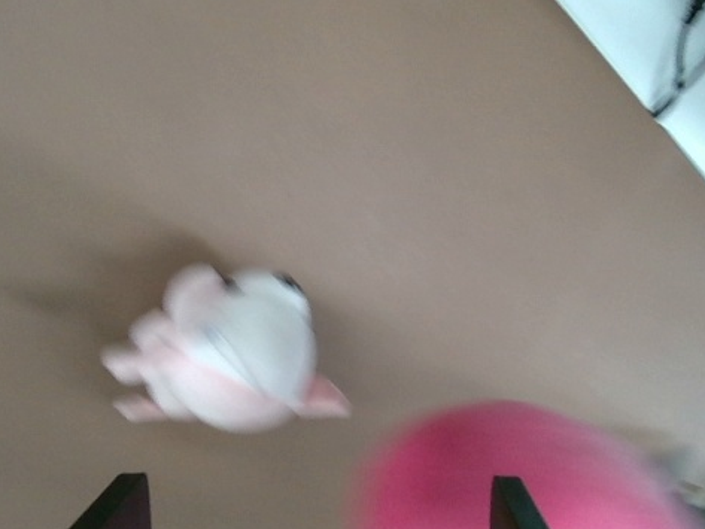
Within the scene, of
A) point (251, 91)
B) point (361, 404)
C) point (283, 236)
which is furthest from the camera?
point (361, 404)

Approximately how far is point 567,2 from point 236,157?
1.237 feet

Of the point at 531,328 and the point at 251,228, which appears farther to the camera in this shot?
the point at 531,328

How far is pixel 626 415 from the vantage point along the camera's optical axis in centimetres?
80.5

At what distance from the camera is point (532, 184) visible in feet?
2.086

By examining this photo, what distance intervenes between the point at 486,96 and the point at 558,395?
391 millimetres

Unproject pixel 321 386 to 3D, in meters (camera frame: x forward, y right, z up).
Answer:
(0.442, -0.024, -0.094)

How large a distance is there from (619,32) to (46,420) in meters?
0.679

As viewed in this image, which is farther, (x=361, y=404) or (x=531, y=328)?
(x=531, y=328)

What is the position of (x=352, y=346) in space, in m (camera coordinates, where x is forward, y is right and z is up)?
(0.582, 0.000, -0.083)

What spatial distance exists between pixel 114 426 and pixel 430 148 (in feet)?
1.273

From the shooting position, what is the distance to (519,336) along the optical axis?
68.0cm

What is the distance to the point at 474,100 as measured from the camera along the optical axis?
57.9cm

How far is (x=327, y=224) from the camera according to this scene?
0.541 m

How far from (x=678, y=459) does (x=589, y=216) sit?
48.5 centimetres

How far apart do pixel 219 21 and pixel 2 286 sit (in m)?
0.264

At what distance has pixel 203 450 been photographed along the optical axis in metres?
0.538

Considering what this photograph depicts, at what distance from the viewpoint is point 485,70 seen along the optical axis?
577mm

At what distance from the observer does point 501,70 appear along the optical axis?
58.5cm

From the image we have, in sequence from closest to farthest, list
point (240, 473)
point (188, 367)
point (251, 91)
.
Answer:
point (188, 367), point (251, 91), point (240, 473)

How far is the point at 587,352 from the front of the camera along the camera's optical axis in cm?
74.0

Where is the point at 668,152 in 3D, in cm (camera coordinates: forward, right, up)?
(71.9, 39.3, 13.9)

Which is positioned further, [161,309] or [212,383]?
[161,309]
